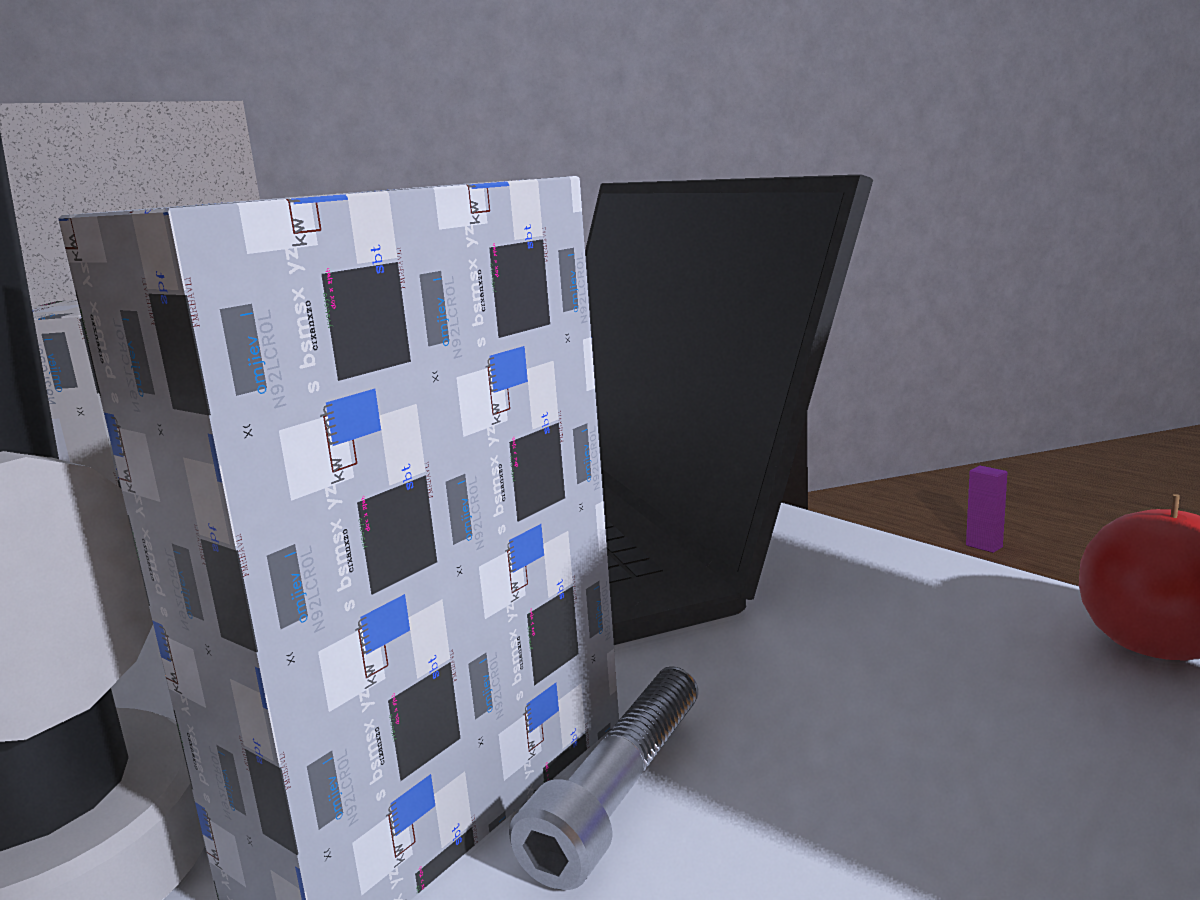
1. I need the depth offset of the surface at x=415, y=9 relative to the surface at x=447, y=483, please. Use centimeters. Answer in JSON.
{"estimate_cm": 211.5}
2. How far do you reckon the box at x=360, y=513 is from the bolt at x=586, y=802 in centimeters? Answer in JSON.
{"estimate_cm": 12.4}
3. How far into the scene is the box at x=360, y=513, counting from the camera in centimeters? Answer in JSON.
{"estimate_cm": 27.0}
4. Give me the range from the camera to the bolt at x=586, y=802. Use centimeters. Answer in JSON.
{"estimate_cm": 30.6}
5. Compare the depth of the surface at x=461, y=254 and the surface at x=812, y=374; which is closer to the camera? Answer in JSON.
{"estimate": "surface at x=461, y=254"}
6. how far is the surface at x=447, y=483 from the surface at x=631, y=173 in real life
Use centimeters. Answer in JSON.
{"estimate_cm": 252.5}
